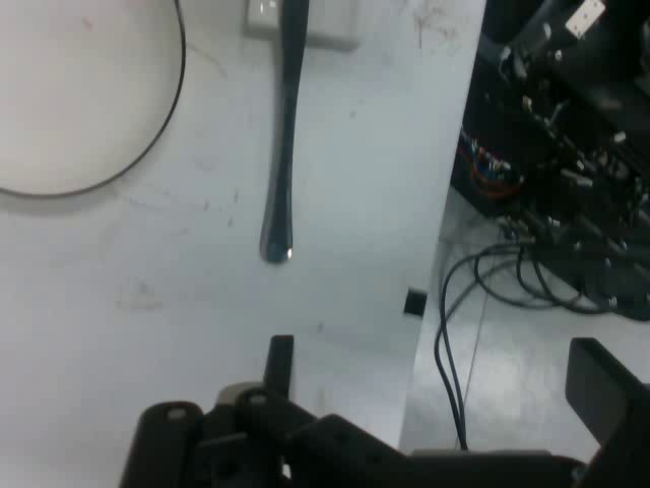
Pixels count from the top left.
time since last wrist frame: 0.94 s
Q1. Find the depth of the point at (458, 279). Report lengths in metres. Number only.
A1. 1.143

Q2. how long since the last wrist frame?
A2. It's been 0.94 s since the last wrist frame.

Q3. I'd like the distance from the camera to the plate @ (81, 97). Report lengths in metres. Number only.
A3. 0.394

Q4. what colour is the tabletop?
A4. The tabletop is white.

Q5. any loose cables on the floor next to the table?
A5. yes, a few

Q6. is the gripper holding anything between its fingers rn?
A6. No, there's nothing between the fingers.

